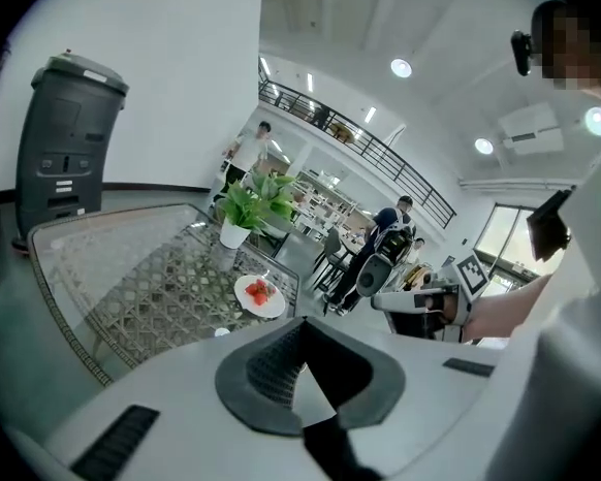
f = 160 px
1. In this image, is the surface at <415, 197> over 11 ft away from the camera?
Yes.
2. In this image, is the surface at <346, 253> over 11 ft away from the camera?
No.
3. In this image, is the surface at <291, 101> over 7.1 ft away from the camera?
Yes.
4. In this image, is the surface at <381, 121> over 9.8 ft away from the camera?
Yes.
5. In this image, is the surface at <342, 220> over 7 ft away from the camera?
Yes.
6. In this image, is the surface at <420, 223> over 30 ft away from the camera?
No.
